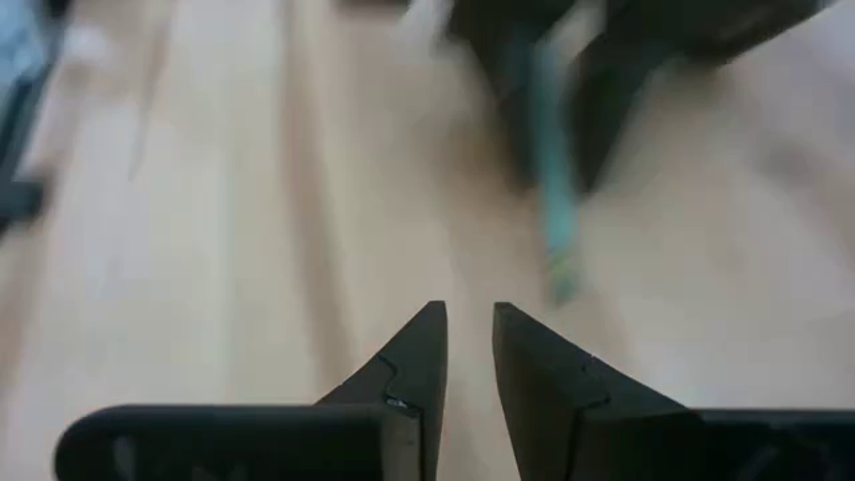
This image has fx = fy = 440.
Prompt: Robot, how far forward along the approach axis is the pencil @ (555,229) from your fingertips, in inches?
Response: About 2.6 inches along the axis.

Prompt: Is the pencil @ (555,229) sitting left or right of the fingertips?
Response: Right, no doubt.

